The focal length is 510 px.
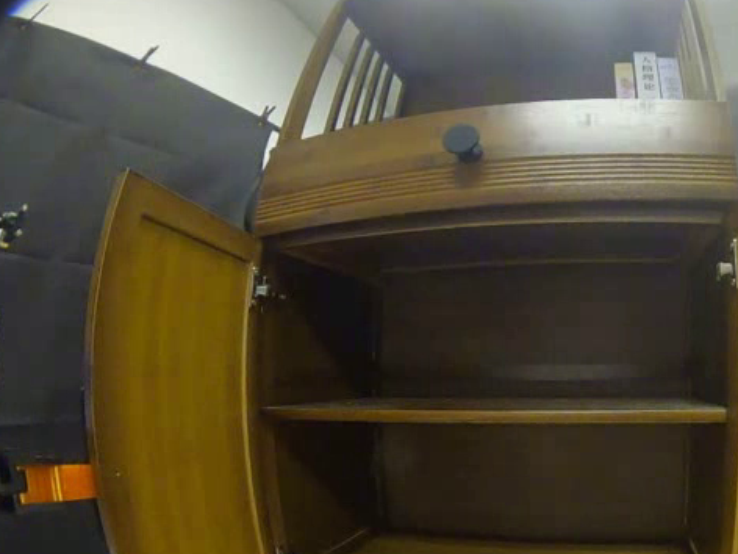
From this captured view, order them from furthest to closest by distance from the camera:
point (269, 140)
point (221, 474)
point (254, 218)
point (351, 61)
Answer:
point (269, 140)
point (351, 61)
point (254, 218)
point (221, 474)

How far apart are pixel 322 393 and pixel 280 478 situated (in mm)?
149

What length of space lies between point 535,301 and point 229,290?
44.6cm

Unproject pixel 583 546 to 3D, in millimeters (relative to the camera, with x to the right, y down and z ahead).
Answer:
(301, 461, 600)

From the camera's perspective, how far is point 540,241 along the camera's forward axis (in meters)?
0.556

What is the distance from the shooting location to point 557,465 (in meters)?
0.679

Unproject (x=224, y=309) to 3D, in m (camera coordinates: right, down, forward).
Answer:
(-0.161, 0.030, 0.540)

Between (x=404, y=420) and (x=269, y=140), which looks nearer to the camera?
(x=404, y=420)

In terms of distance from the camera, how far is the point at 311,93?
0.710m

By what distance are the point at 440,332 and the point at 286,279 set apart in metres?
0.286

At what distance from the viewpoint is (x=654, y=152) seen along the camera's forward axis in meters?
0.434

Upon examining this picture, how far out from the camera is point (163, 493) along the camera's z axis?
40.9cm

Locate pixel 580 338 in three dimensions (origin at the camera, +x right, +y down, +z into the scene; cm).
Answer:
(30.9, 9.9, 68.2)

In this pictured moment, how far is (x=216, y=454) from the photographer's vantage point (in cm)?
49.0

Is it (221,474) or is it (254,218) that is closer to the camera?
(221,474)

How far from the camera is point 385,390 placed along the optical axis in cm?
81.2

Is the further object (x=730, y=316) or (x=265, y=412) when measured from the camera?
(x=265, y=412)

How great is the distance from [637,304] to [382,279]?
0.411 m

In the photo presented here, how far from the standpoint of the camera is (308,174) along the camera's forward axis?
60.6 centimetres

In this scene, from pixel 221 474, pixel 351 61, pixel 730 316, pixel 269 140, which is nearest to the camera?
pixel 730 316

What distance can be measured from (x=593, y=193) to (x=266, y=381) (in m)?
0.422

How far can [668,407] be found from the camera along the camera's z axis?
1.247ft

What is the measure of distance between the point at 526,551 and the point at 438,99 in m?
0.953
